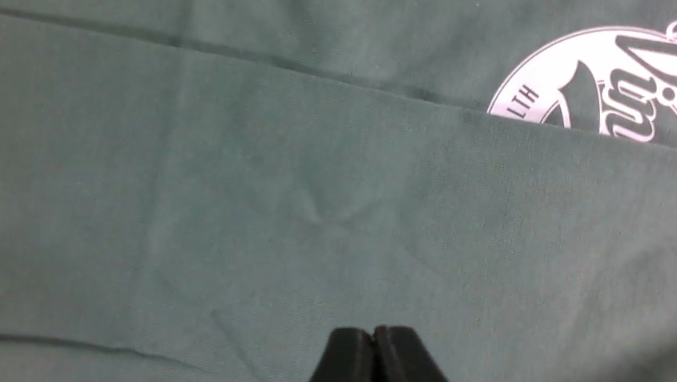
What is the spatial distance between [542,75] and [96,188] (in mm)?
148

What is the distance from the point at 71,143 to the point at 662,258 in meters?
0.191

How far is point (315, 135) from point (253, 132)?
20 millimetres

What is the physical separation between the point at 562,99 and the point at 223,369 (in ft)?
0.448

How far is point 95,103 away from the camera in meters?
0.242

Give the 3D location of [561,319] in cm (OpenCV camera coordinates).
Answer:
(6.8, 3.9, 22.1)

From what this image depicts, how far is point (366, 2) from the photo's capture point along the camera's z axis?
234 millimetres

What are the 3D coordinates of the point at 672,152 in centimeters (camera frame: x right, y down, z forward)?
(10.2, -1.2, 22.1)

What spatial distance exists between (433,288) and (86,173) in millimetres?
119

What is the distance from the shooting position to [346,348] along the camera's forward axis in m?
0.105

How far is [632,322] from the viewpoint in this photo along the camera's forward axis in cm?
21.9

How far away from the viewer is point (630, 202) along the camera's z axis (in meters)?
0.222

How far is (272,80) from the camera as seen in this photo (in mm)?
236

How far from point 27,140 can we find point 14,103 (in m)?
0.014

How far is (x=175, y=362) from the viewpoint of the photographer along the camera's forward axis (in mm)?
234

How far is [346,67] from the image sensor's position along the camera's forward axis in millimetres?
233

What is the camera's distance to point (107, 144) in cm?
24.1

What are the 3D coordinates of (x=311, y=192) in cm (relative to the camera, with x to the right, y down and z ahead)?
(-0.9, 0.0, 23.2)
